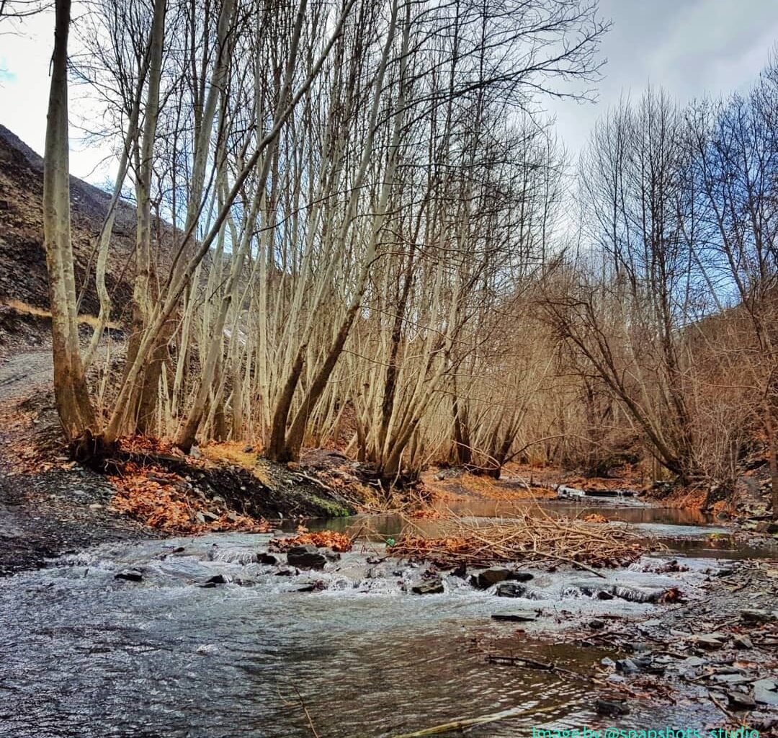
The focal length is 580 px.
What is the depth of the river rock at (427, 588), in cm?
507.8
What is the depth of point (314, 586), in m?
5.004
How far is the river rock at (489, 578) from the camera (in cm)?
532.4
